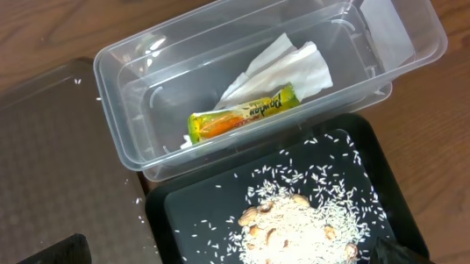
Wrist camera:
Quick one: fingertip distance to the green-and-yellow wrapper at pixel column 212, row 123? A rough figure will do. 25 cm
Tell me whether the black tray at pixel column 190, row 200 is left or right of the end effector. left
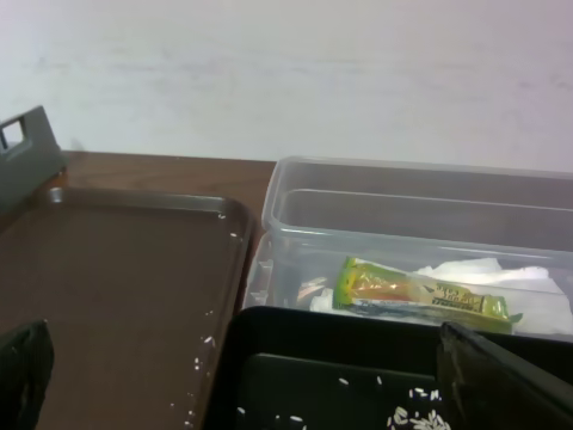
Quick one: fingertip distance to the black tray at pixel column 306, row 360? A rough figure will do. 21 cm
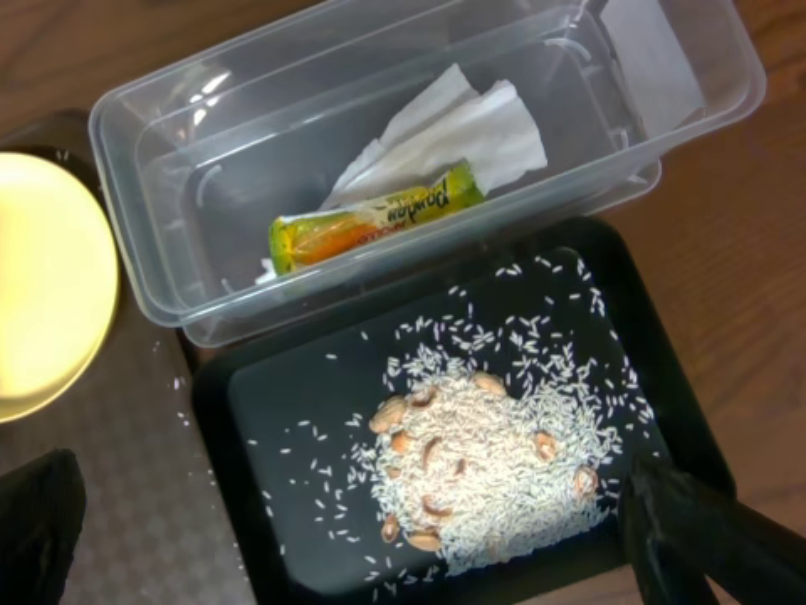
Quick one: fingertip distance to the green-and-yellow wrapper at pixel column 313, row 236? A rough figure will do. 25 cm
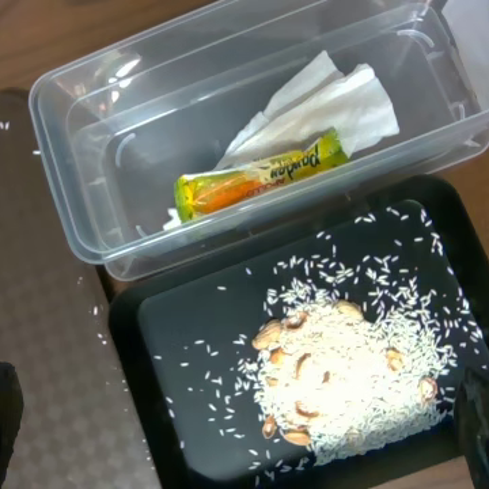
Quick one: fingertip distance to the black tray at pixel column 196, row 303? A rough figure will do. 26 cm
